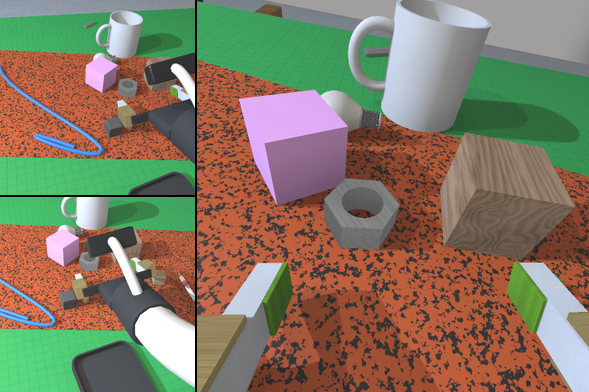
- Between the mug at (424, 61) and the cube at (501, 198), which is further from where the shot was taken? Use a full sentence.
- Comparing the cube at (501, 198) with the mug at (424, 61), the object at greater depth is the mug.
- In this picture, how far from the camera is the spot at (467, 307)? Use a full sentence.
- The estimated depth of the spot at (467, 307) from the camera is 0.144m.
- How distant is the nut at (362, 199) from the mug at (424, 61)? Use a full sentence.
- Measured point to point, the mug at (424, 61) and the nut at (362, 199) are 0.128m apart.
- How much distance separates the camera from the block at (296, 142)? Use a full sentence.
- Seen from the camera, the block at (296, 142) lies at a depth of 0.146m.
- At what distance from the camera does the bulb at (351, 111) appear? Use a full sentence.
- The distance between the lens and the bulb at (351, 111) is 0.213m.
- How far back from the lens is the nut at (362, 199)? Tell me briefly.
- The depth at the nut at (362, 199) is 0.172m.
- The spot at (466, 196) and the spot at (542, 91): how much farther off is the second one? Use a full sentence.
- Relative to the spot at (466, 196), the spot at (542, 91) is further back by 0.255m.
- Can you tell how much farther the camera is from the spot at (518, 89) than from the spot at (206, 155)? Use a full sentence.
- Relative to the camera, the spot at (518, 89) is deeper than the spot at (206, 155) by 0.202m.
